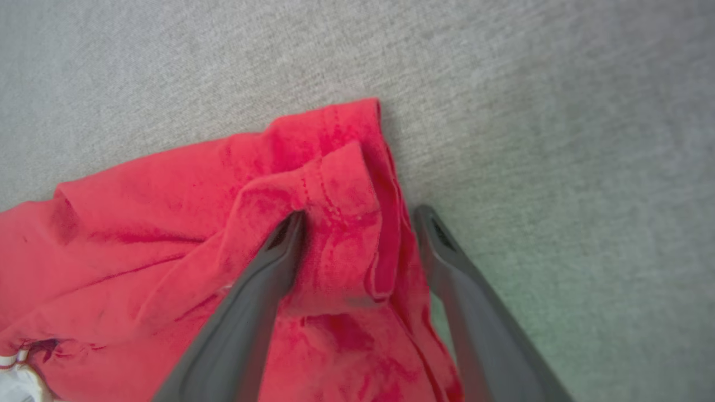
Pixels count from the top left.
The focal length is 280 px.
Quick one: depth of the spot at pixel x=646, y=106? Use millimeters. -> Somewhere near 68 millimeters.
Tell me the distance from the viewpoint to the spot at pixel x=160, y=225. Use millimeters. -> It's 115 millimeters away.
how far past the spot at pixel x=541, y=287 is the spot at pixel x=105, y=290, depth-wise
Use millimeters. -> It's 48 millimeters farther away.
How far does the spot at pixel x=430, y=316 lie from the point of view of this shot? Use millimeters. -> About 92 millimeters from the camera.
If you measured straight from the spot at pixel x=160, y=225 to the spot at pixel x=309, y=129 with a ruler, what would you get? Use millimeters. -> About 79 millimeters, straight-line.
